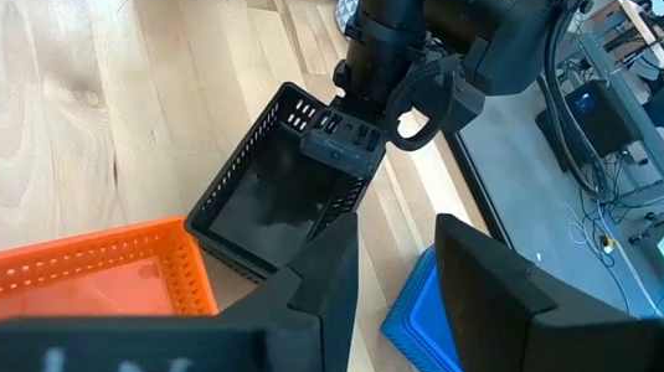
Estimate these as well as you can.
- need to line the fingers up with the black basket at x=273, y=195, which way, left or right?
- Left
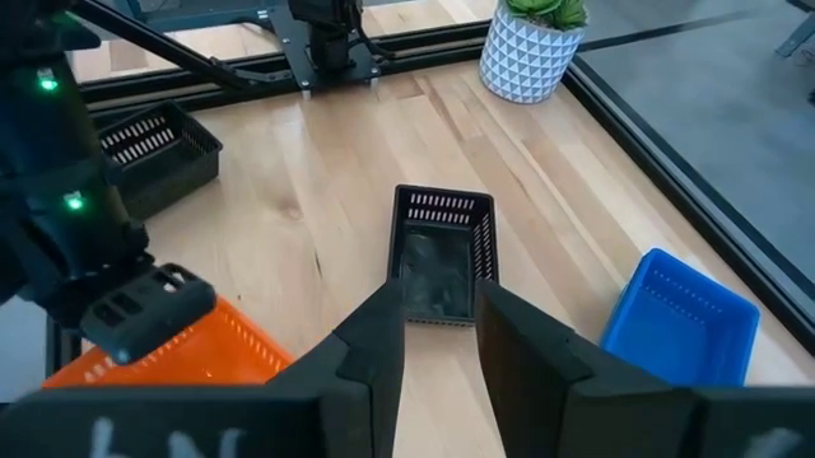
- need to line the fingers up with the black basket at x=443, y=255, which way, left or right?
- Right
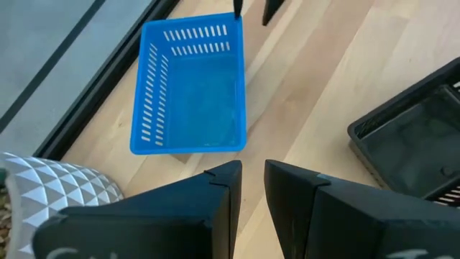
- need to line the fingers up with the blue basket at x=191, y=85, which way, left or right?
- Left
